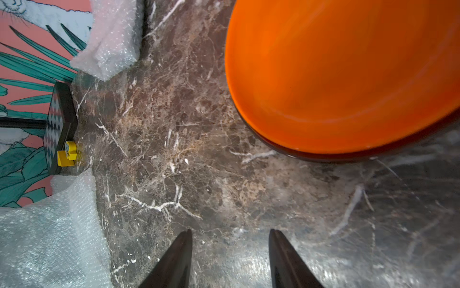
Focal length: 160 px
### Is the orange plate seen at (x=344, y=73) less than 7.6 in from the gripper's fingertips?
yes

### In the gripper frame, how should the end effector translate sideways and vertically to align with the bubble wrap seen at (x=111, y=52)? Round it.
You'd move 7 in to the left and 4 in up.

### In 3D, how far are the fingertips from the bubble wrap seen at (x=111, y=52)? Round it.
My estimate: 12 in.

